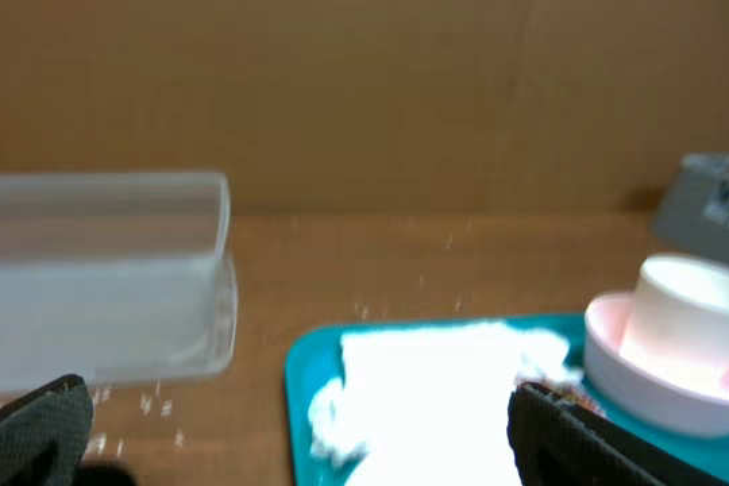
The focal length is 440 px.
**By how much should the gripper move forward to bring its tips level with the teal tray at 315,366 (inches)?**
approximately 8.1 in

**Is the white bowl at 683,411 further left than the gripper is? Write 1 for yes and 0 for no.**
0

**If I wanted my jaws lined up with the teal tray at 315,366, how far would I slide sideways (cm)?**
right: 1.1 cm

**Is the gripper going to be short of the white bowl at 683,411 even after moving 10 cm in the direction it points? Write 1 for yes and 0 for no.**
1

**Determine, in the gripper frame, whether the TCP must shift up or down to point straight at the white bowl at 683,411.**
down

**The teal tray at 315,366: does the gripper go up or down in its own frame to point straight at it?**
down

